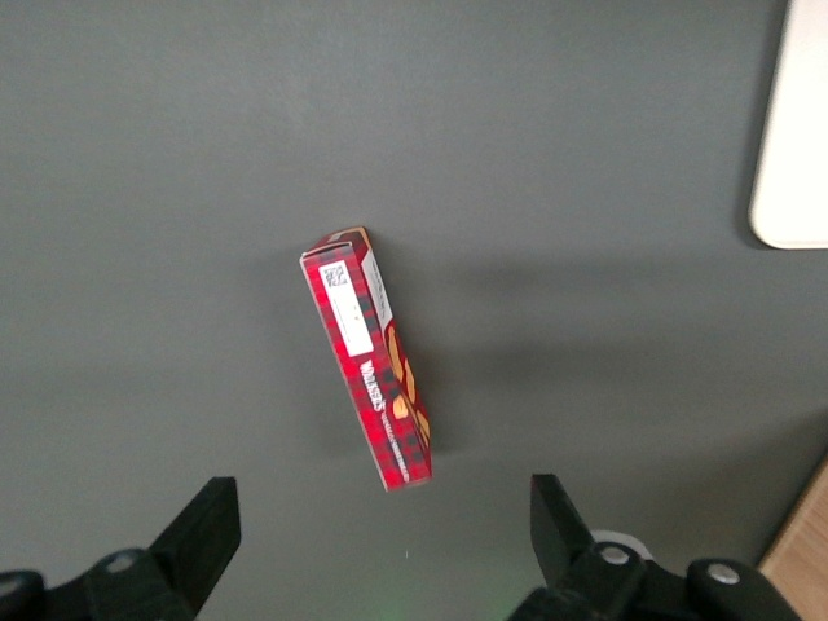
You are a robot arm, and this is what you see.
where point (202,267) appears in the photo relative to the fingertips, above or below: above
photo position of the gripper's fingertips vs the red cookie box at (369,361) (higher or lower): lower
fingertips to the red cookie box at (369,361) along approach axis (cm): 23.8
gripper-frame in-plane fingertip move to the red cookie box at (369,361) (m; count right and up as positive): [-0.025, -0.023]
